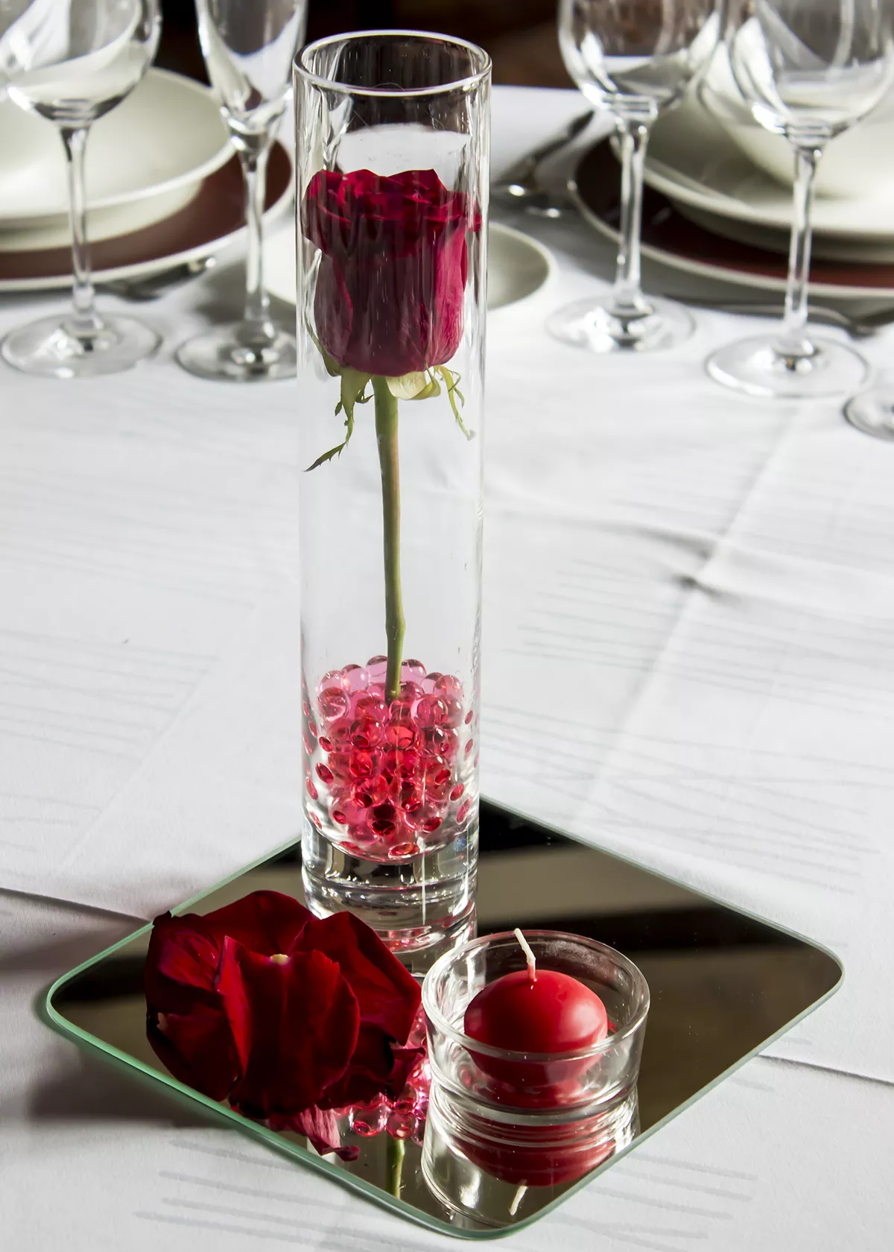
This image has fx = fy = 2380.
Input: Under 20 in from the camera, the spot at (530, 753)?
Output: No.
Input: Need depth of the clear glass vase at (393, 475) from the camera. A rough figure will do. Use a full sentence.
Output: From the viewpoint of this photo, the clear glass vase at (393, 475) is 72 cm away.
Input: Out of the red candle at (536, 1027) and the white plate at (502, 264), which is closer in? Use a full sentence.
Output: Looking at the red candle at (536, 1027) and the white plate at (502, 264), the camera sits closer to the red candle.
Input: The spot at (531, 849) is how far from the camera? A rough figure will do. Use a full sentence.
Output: In this image, the depth of the spot at (531, 849) is roughly 84 cm.
